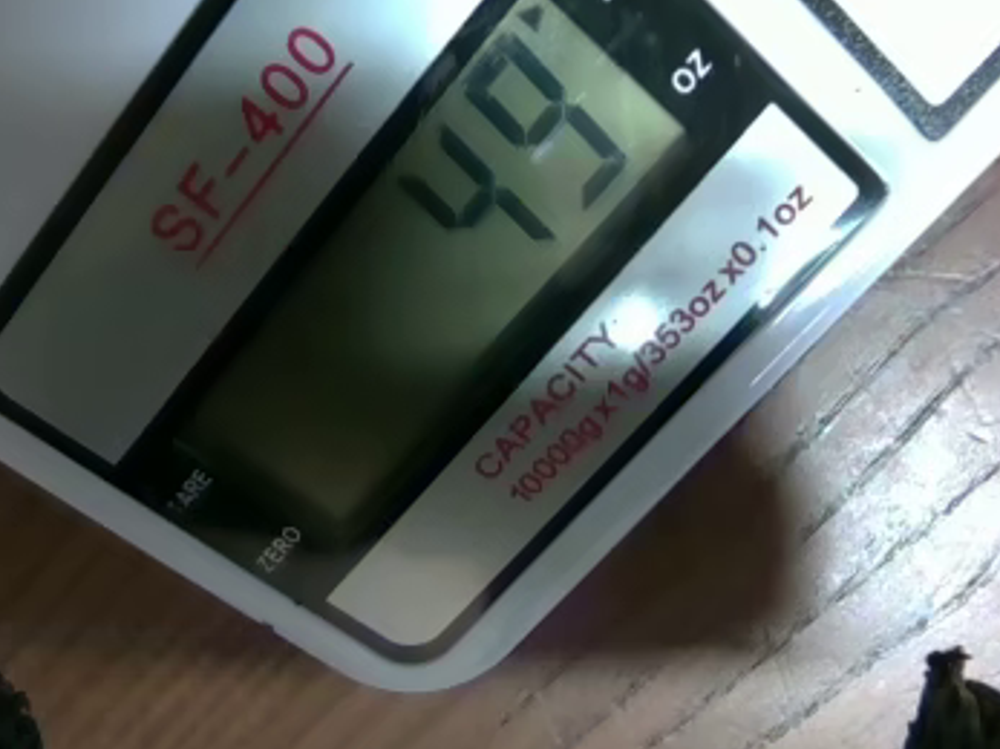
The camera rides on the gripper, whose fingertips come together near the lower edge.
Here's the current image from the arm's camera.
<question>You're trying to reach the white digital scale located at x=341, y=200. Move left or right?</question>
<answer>left</answer>
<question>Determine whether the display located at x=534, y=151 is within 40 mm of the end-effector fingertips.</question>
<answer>nope</answer>
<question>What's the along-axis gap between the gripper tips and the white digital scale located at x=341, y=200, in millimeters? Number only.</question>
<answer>12</answer>
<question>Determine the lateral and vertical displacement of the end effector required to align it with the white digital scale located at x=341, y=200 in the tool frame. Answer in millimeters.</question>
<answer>left: 11, up: 52</answer>
